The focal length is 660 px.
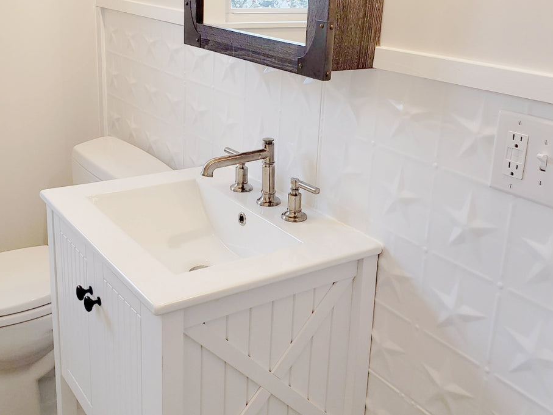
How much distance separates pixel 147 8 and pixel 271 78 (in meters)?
0.62

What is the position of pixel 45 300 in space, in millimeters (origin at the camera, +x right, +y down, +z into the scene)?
(-637, 256, 1814)

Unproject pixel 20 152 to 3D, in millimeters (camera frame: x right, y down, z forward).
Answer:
(-855, -184, 2196)

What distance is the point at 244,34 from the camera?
1.31 m

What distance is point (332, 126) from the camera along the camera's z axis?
133 cm

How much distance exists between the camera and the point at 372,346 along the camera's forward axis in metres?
1.33

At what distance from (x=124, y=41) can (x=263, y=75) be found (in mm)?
764

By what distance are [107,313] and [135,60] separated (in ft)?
3.30

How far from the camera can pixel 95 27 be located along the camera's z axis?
2.22m

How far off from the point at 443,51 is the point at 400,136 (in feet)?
0.57

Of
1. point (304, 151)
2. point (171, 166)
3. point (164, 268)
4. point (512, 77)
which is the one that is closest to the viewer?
point (512, 77)

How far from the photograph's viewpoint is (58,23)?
2165mm

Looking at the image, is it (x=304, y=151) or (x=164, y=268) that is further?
(x=304, y=151)

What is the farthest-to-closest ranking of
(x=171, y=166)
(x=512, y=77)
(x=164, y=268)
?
(x=171, y=166) > (x=164, y=268) > (x=512, y=77)

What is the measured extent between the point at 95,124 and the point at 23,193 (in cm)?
34

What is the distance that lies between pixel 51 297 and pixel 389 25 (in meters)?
1.05

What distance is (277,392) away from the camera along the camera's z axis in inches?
48.8

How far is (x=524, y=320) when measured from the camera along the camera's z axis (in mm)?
1015

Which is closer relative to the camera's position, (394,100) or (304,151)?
(394,100)

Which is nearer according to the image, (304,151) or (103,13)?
(304,151)

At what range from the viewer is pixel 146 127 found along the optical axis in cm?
205

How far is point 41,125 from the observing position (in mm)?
2215

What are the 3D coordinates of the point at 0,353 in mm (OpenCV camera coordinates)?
(-757, 398, 1801)
